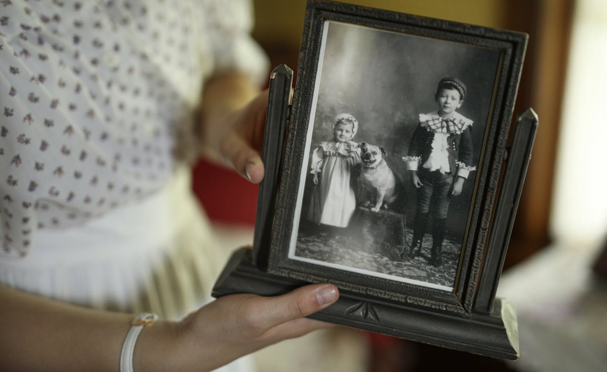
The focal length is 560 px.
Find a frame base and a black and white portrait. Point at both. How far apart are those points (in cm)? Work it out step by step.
Frame base: at (394, 313), depth ≈ 40.8 cm
Black and white portrait: at (392, 154), depth ≈ 38.8 cm
Offset across the image ≈ 11.5 cm
Depth offset = 40.8 - 38.8 = 2.0 cm
Total distance = sqrt(offset across the image^2 + depth offset^2) = sqrt(11.5^2 + 2.0^2) = 11.7 cm
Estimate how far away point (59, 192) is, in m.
0.457
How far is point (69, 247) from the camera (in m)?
0.539
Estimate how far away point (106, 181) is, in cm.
49.3
